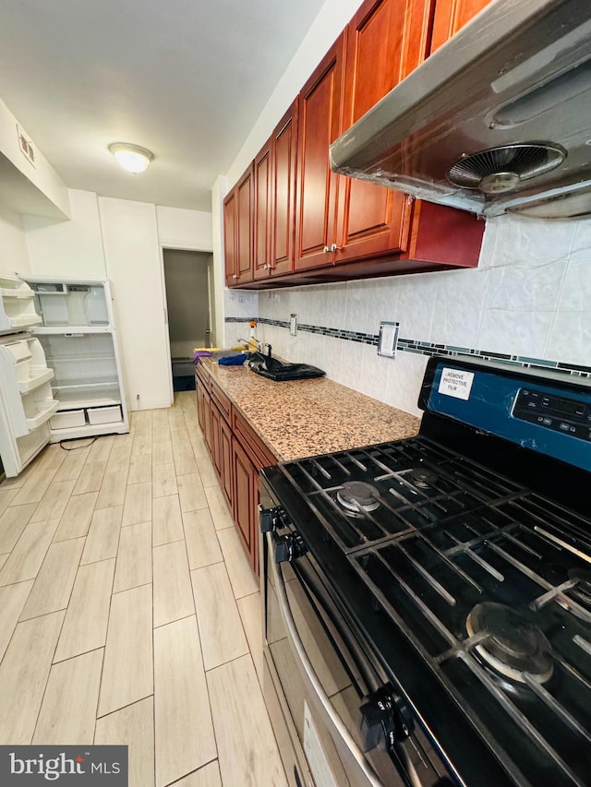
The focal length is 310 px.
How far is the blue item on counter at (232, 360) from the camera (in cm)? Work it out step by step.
Opposite edges: (218, 363), (247, 358)
Real size ≈ 23.0 cm
Size in pixels = sqrt((247 - 218)^2 + (363 - 358)^2) = 29 px
Distance from the camera = focal length * real size / size in pixels = 310 * 23.0 / 29 = 245.9 cm
